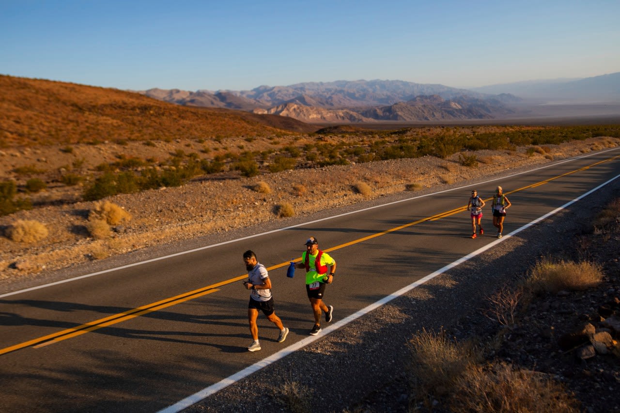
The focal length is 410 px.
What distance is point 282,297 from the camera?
28.4 ft

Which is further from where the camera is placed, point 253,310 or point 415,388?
point 253,310

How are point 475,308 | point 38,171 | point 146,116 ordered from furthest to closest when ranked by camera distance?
1. point 146,116
2. point 38,171
3. point 475,308

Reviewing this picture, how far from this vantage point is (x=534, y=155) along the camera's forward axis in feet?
133

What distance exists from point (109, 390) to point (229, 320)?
2.45 meters

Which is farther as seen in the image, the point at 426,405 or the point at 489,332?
the point at 489,332

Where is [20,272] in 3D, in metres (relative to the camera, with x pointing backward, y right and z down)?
(-10.60, -7.57, 1.73)

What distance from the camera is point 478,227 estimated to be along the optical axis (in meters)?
13.8

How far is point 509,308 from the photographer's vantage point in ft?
24.4

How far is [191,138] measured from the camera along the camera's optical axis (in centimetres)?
5497

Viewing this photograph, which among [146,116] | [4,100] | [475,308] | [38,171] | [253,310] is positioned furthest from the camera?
[146,116]

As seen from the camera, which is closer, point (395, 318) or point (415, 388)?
point (415, 388)

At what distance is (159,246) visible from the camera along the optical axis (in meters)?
12.9

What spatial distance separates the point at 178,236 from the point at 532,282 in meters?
10.7

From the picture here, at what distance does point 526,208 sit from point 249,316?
14.9 m

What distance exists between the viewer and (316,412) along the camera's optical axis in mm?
5164

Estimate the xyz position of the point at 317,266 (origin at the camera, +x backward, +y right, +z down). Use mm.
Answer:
(-6938, 137, 1018)

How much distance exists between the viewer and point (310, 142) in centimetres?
6362

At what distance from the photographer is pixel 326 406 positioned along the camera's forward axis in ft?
17.3

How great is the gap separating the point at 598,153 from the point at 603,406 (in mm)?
49865

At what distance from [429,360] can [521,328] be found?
2.08 meters

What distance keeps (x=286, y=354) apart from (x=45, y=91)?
244 ft

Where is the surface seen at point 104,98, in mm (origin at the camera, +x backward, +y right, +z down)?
(-72812, -36873, -19457)
